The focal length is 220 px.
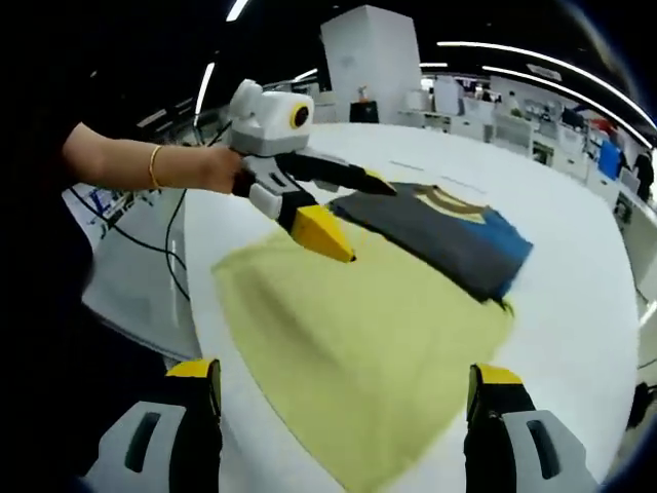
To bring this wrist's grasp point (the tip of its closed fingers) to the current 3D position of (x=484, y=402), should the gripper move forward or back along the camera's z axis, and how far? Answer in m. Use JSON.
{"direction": "back", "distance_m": 0.068}

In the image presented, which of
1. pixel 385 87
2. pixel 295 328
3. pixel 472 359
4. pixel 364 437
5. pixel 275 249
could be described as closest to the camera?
pixel 364 437

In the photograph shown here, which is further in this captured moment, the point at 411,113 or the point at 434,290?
the point at 411,113

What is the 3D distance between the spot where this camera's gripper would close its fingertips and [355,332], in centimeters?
7.8

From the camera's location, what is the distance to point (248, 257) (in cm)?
32.1

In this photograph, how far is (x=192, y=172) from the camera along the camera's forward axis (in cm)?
18.4

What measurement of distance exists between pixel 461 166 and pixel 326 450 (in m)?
0.658

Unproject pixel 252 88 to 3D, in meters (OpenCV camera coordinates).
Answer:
(-0.079, -0.156, 0.134)

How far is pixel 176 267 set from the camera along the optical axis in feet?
1.118

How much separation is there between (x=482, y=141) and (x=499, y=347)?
7.747ft

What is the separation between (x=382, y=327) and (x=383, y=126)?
1.272 m

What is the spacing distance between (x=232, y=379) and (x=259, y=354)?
41 mm

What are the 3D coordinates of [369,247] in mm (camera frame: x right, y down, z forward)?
(38, -24, 294)

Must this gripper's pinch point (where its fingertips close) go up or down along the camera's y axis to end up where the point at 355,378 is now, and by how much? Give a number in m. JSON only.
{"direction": "down", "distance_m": 0.043}

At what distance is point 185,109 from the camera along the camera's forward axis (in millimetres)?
3053

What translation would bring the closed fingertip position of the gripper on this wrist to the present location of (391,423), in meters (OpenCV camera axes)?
(0.029, 0.071, 0.008)

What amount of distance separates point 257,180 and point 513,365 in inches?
11.19

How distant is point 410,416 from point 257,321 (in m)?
0.185

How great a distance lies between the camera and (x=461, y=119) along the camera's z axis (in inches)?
65.35

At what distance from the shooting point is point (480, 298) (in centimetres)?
20.4

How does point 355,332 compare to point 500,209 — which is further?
point 500,209

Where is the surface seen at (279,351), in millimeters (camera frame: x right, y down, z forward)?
(-61, 87, 199)

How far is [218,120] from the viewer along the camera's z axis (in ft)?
12.207

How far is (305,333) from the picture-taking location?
212 millimetres

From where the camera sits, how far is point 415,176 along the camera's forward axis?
0.464 m

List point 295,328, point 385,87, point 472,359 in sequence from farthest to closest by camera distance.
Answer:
point 385,87 > point 295,328 > point 472,359

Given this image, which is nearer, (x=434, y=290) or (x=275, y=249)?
(x=434, y=290)
